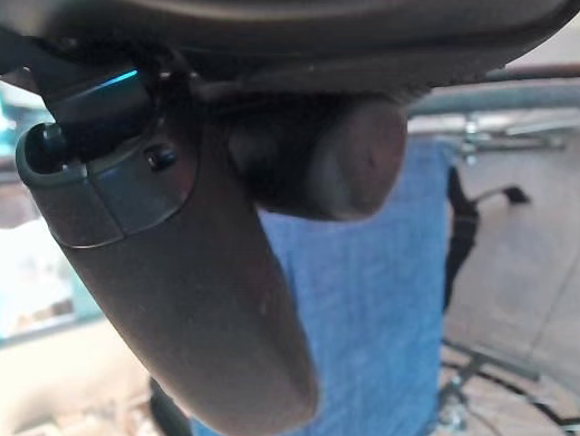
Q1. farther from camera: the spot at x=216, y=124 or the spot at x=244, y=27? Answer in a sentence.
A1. Out of the spot at x=216, y=124 and the spot at x=244, y=27, the one further from the camera is the spot at x=216, y=124.

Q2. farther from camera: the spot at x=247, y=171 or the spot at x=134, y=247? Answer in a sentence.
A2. Out of the spot at x=247, y=171 and the spot at x=134, y=247, the one further from the camera is the spot at x=247, y=171.

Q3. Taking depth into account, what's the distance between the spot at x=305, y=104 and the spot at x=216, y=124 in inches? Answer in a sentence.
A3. The distance of the spot at x=305, y=104 from the spot at x=216, y=124 is about 0.7 inches.

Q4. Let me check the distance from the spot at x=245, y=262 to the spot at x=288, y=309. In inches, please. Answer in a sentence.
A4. The spot at x=245, y=262 and the spot at x=288, y=309 sit about 0.6 inches from each other.

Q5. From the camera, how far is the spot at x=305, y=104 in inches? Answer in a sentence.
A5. The spot at x=305, y=104 appears at a camera distance of 2.8 inches.

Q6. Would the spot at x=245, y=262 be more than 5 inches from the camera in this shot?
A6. no

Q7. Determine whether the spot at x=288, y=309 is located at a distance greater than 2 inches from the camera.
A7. yes

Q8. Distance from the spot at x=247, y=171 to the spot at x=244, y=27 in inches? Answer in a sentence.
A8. From the spot at x=244, y=27 to the spot at x=247, y=171 it is 1.5 inches.

